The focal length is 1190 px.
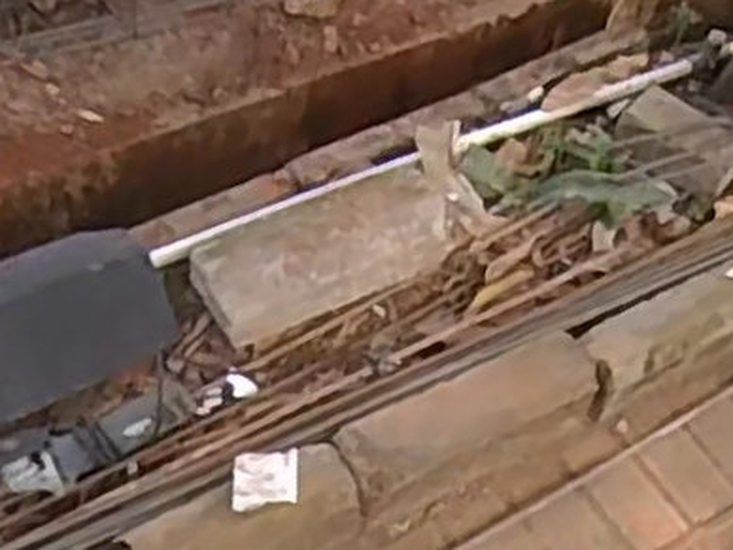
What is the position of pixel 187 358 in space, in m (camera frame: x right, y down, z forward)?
(-0.255, 0.119, 1.702)

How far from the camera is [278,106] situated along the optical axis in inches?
91.77

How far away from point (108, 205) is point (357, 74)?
1.837 feet

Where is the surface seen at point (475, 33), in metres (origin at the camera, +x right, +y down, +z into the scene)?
(0.225, -0.500, 2.446)

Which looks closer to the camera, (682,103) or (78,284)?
(78,284)

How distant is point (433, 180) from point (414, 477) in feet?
1.650

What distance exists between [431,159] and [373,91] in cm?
54.9

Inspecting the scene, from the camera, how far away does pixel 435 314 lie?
1.771 m

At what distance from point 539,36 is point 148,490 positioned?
1403 mm

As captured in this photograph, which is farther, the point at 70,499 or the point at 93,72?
the point at 93,72

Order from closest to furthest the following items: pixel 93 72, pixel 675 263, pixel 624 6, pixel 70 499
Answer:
pixel 70 499, pixel 675 263, pixel 93 72, pixel 624 6

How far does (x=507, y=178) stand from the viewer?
1889mm

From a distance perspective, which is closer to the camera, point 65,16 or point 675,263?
point 675,263

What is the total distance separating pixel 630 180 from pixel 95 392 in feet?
2.890

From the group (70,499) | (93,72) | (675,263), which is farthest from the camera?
(93,72)

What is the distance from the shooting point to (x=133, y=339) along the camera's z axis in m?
1.721

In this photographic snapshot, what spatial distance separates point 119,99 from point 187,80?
0.138 metres

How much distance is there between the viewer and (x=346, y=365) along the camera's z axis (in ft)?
5.647

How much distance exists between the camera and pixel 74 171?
2.219 m

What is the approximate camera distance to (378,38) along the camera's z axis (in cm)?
244.0

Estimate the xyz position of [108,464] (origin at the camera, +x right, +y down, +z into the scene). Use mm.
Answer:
(-345, 253, 1599)

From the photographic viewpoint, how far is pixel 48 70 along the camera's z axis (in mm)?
2245

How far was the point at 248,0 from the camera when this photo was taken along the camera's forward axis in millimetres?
2335
